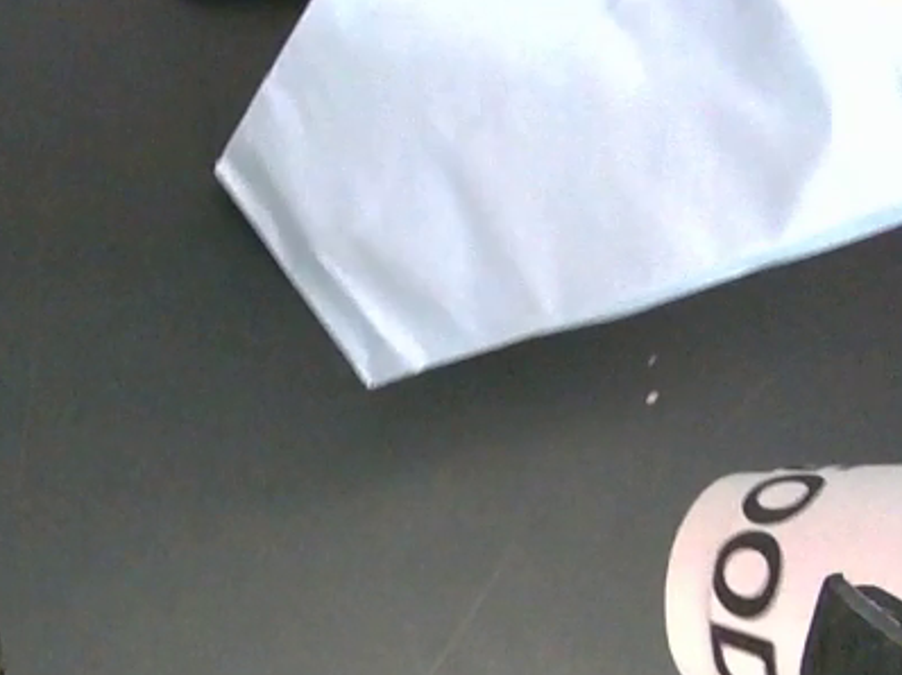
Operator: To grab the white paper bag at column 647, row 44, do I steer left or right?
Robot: right
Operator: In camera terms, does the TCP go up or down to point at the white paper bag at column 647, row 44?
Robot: up
